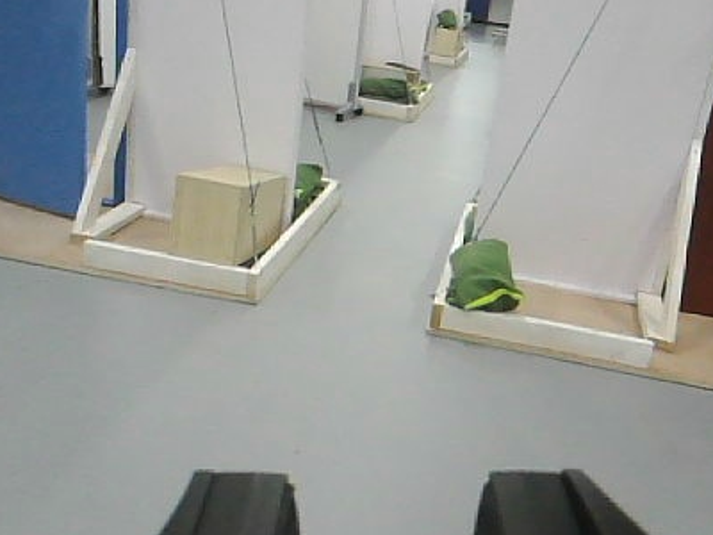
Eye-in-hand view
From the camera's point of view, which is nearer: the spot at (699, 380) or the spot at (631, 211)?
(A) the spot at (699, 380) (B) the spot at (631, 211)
(A)
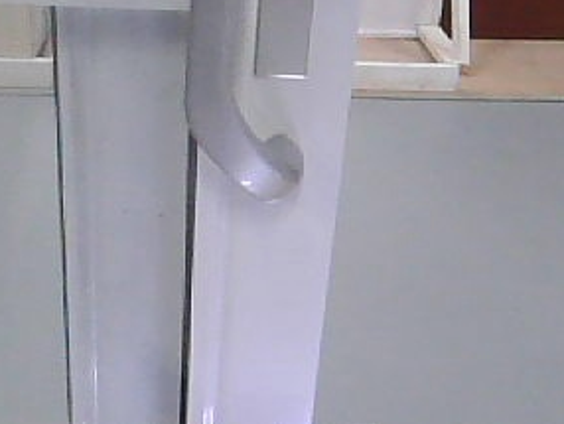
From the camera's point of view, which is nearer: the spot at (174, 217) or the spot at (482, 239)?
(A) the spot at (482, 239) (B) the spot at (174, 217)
(B)
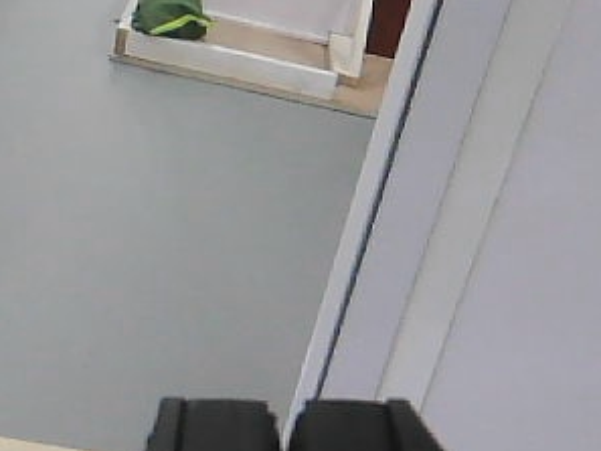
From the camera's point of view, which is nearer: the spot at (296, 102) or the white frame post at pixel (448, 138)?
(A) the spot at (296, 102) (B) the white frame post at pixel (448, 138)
(B)
